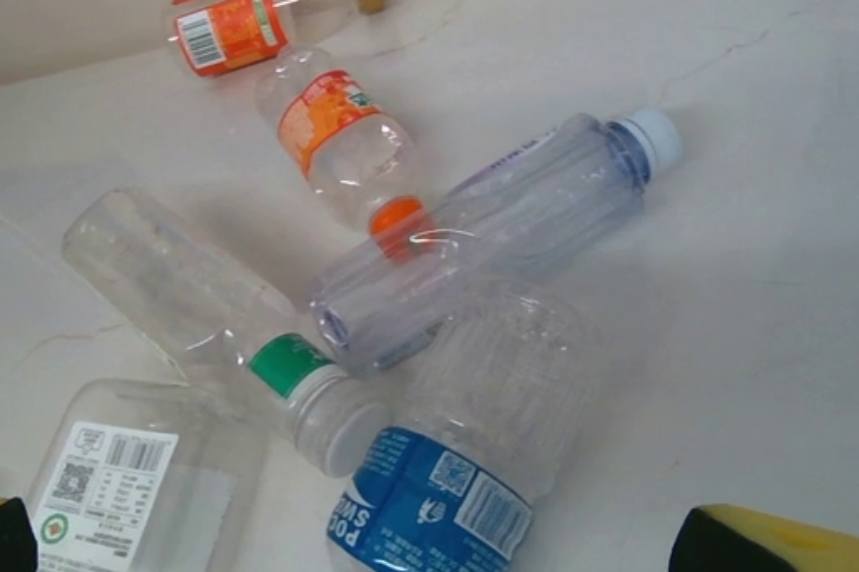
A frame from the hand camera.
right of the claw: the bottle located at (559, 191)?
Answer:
yes
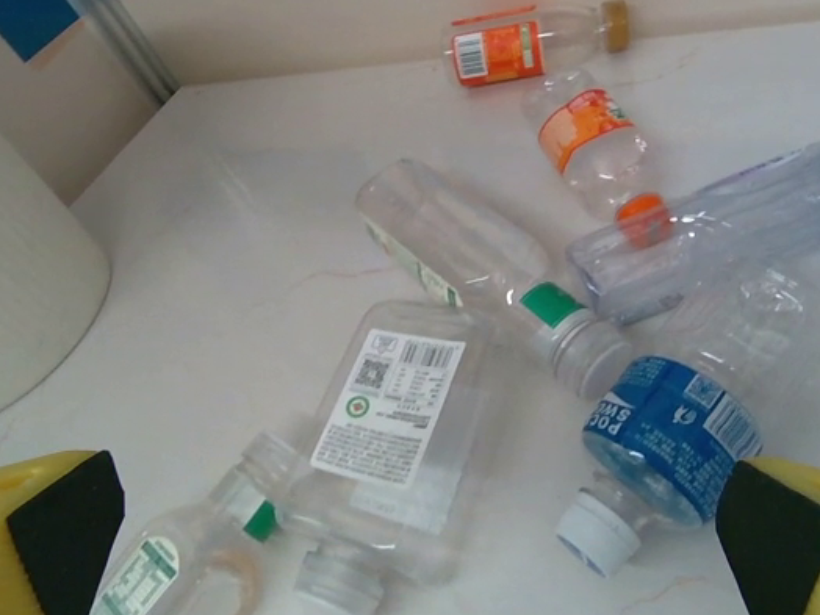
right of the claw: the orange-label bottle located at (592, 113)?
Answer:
yes
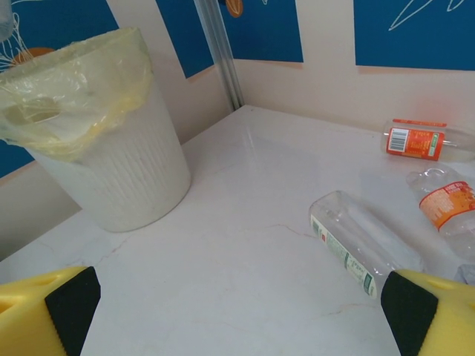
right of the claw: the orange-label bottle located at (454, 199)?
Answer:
yes
